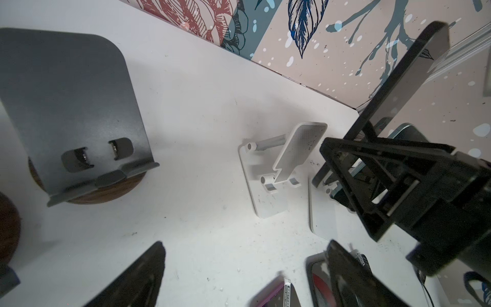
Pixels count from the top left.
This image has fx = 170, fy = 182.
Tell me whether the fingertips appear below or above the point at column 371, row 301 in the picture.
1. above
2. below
1
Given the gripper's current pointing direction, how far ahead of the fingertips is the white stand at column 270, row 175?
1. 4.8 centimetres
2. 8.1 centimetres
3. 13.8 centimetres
3
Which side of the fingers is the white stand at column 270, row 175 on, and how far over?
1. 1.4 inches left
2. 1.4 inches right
2
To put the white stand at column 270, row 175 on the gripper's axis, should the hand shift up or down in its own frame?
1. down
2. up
1
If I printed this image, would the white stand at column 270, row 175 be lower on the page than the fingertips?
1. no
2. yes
1
